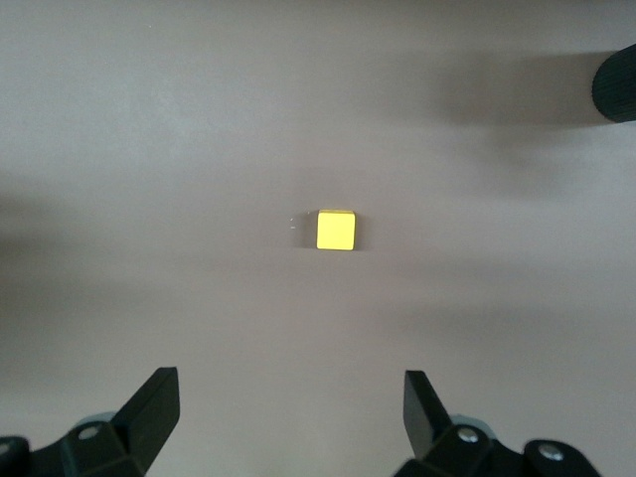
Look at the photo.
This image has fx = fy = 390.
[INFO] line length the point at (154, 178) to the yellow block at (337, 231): 28.3 centimeters.
